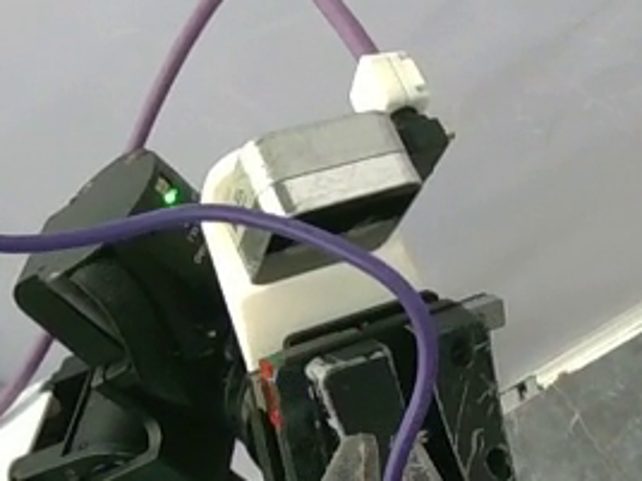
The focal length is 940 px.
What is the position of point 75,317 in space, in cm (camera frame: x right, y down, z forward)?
(-8.4, 2.7, 32.8)

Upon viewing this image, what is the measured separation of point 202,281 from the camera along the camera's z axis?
1.062ft

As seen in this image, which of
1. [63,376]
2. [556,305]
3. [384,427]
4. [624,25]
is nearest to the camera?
[384,427]

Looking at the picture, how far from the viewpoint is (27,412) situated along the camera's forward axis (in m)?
0.409

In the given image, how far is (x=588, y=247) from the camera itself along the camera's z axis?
2.486 ft

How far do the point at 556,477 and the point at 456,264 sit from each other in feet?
0.633

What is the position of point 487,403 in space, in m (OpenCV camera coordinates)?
(0.047, 0.046, 0.256)

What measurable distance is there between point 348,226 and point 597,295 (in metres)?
0.589

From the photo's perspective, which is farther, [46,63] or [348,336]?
[46,63]

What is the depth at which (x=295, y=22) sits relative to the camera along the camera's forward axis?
0.649 metres

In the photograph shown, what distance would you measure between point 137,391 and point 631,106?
0.478 metres

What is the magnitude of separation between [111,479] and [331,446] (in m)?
0.146

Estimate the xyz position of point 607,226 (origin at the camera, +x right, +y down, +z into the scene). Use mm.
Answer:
(231, -11, 745)

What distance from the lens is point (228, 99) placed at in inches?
26.81

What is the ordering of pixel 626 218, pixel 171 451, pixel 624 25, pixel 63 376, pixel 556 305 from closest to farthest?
pixel 171 451 → pixel 63 376 → pixel 624 25 → pixel 626 218 → pixel 556 305

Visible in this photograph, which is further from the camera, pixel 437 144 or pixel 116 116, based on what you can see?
pixel 116 116

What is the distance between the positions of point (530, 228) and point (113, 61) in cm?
33.7

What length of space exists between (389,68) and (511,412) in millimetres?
539

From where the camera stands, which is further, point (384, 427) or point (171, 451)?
point (171, 451)

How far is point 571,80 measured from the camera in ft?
2.216

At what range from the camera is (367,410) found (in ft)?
0.799

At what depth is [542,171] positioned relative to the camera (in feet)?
2.349

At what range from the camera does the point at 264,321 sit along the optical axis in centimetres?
25.9
